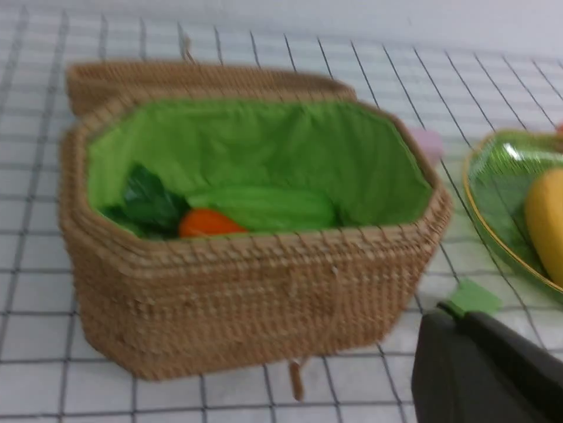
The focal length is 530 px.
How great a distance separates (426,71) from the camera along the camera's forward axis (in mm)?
757

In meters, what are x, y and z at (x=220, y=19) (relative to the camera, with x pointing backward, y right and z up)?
(-0.716, -0.083, 0.260)

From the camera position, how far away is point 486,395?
0.288 ft

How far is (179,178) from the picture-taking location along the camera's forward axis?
1.463 ft

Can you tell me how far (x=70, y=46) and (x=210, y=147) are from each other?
32.1 cm

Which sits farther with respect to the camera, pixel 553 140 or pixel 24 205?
pixel 553 140

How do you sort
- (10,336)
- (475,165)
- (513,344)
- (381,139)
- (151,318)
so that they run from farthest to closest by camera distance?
(475,165) → (381,139) → (10,336) → (151,318) → (513,344)

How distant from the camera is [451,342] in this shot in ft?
0.336

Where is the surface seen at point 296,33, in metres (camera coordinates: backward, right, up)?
(-0.749, 0.020, 0.248)

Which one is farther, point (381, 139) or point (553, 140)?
point (553, 140)

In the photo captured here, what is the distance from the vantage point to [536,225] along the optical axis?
1.695ft

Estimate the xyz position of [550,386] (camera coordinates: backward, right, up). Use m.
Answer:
(-0.090, 0.044, -0.029)

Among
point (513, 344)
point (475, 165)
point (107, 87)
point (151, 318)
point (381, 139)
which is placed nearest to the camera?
point (513, 344)

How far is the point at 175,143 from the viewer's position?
16.89 inches

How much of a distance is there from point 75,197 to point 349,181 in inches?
9.29

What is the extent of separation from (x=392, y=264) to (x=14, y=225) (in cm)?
31.5

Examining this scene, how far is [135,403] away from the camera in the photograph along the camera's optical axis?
1.168ft

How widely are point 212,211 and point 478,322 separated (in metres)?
0.335

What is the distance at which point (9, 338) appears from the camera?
1.221ft

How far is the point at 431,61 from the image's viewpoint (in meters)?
0.778

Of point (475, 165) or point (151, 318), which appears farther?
point (475, 165)

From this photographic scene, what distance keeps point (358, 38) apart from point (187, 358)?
1.870 feet

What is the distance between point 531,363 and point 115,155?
1.126 ft
